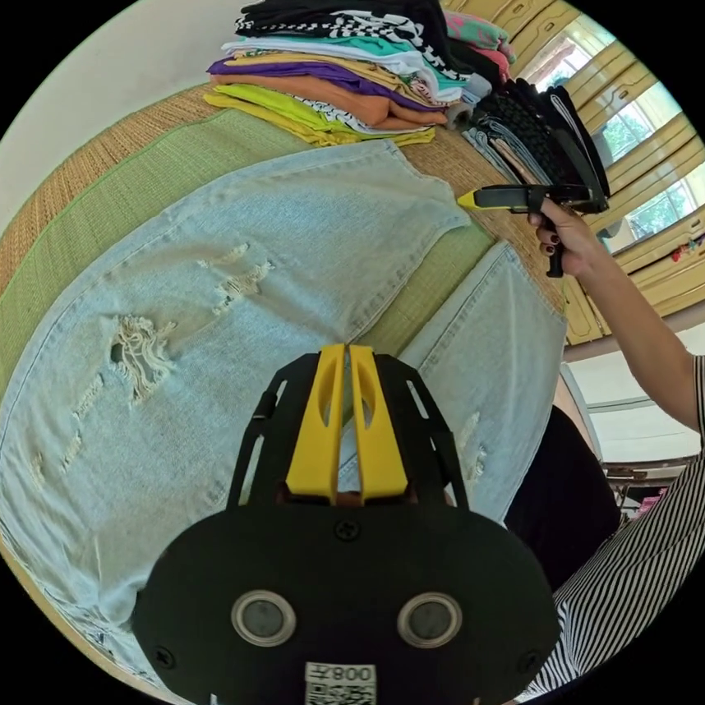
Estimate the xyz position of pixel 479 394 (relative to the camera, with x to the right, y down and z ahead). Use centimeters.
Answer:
(16.2, 5.4, 26.9)

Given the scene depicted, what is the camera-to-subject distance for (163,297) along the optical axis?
18.5 cm

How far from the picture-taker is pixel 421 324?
0.268m

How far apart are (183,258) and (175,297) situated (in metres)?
0.047

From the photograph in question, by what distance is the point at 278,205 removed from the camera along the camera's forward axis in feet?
0.801

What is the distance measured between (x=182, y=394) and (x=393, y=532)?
0.693 feet

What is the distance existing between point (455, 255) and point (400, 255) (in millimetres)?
103

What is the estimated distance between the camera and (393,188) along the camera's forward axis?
310mm

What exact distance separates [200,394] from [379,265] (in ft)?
0.777

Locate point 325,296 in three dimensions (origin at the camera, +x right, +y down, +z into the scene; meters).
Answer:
(-0.028, -0.059, 0.238)

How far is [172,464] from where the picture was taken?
15.9 centimetres

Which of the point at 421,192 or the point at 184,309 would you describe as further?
the point at 421,192

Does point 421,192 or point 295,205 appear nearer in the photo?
point 295,205

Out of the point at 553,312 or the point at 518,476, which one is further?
the point at 553,312

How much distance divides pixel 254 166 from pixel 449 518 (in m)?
0.399

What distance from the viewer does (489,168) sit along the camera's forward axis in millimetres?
465

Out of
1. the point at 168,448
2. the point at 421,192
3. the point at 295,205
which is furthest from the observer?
the point at 421,192

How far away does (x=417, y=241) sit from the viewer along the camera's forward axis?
11.62 inches

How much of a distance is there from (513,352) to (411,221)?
0.247m

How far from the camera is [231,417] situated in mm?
187

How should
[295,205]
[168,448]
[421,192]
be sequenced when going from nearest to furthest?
1. [168,448]
2. [295,205]
3. [421,192]

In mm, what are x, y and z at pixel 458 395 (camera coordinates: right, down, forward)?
(128, 51, 259)

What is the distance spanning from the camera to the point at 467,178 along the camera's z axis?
1.336ft
